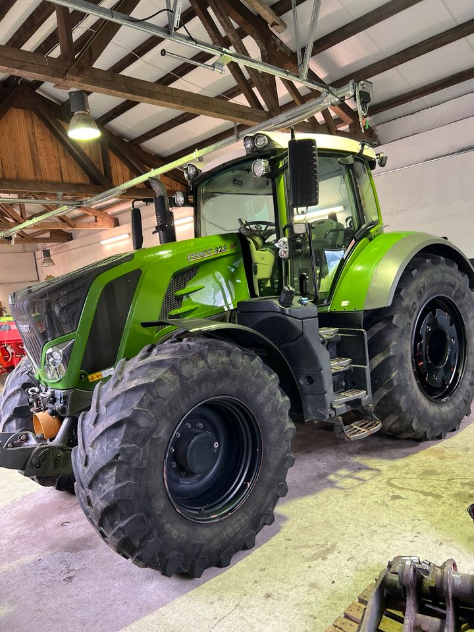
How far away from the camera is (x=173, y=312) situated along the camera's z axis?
3008 millimetres

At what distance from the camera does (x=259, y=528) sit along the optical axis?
2564 millimetres

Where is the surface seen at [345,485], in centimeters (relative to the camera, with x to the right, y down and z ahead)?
(71, 111, 326)

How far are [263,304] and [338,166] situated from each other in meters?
1.45

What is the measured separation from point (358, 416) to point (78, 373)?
214cm

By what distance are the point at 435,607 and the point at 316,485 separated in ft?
5.43

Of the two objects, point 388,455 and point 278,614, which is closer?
point 278,614

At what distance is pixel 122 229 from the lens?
17250 mm

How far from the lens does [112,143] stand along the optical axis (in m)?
12.0

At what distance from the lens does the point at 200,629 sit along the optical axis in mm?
2023

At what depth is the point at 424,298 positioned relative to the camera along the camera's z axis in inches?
152

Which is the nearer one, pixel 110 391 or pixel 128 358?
pixel 110 391

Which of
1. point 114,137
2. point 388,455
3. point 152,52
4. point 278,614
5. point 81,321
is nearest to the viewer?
point 278,614

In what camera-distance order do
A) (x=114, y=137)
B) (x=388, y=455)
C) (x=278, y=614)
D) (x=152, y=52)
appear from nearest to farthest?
1. (x=278, y=614)
2. (x=388, y=455)
3. (x=152, y=52)
4. (x=114, y=137)

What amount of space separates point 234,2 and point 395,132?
12.7ft

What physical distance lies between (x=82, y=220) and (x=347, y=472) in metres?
16.9

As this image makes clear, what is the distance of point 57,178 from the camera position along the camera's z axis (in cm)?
1142

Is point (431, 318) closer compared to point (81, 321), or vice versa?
point (81, 321)

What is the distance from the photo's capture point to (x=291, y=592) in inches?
86.4

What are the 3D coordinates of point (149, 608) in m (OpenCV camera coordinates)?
(-0.38, 1.29, 2.19)

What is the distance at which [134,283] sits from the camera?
9.40 feet

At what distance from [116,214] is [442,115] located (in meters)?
11.8

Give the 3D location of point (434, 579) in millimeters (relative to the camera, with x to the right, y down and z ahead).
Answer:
(660, 878, 1661)
